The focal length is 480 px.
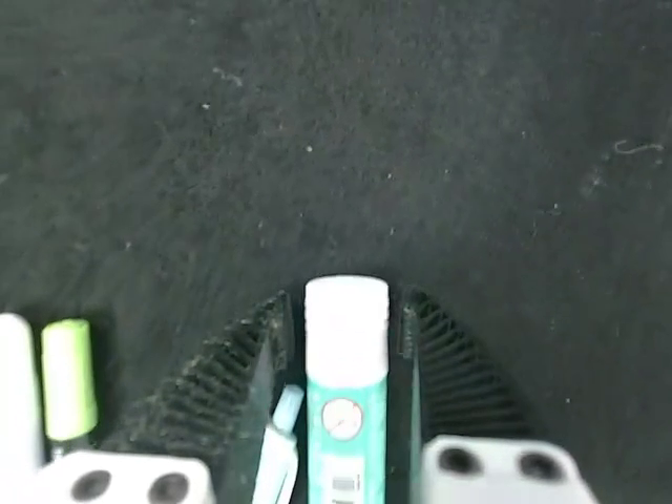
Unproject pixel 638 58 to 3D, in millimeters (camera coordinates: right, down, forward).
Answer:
(81, -50, 125)

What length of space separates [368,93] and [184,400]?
0.268ft

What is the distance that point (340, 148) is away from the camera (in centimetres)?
12.0

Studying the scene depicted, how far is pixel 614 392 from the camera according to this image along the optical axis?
0.470 ft

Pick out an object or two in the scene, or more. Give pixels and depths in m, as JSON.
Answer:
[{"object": "white cap", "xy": [348, 348], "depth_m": 0.122}]

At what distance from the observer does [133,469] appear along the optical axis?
0.249 feet

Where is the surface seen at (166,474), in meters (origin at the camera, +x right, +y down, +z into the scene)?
(-0.026, 0.036, 0.076)

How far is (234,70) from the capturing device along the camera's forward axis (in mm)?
113

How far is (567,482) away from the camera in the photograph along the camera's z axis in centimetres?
7.6

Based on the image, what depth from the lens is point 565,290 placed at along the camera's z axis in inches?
5.32

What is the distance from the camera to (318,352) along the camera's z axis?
0.407ft

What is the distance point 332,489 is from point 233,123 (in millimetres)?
99

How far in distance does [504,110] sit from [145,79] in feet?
0.291

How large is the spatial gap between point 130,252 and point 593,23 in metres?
0.131

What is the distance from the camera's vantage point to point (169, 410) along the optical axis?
91 mm
